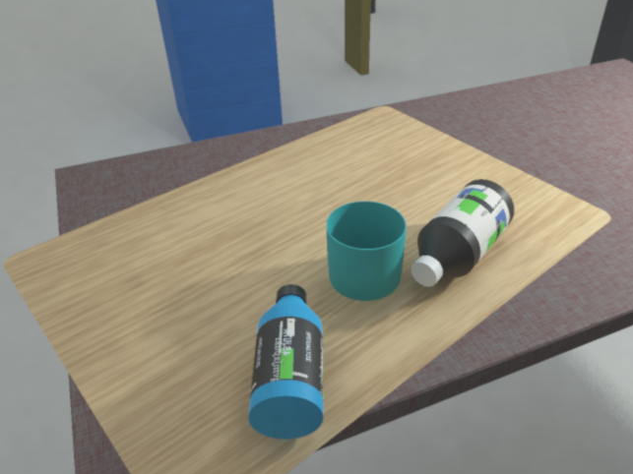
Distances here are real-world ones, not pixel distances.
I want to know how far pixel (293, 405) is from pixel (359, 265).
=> 16.9 centimeters
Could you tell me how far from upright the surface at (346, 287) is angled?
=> 3 degrees
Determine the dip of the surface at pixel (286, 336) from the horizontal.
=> 1 degree
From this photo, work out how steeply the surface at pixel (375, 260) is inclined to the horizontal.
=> 90 degrees
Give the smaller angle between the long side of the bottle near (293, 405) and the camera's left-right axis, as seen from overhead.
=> 90 degrees
